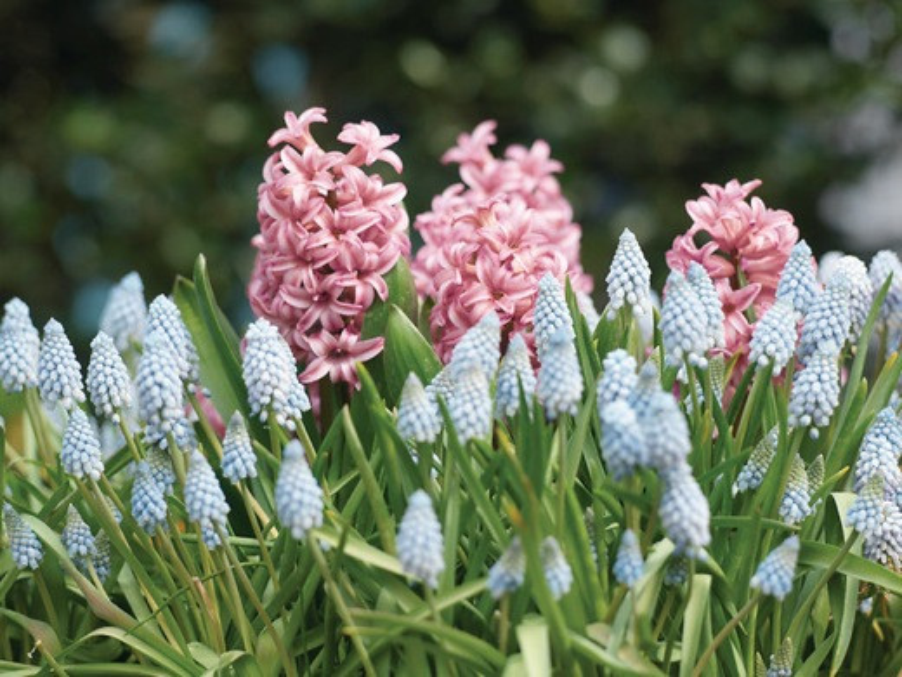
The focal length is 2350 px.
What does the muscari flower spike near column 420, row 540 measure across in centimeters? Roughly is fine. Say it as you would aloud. two centimetres
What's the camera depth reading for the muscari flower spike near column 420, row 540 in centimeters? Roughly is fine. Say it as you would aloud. ninety-nine centimetres
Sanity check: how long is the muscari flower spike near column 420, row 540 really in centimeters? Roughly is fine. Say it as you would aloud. four centimetres
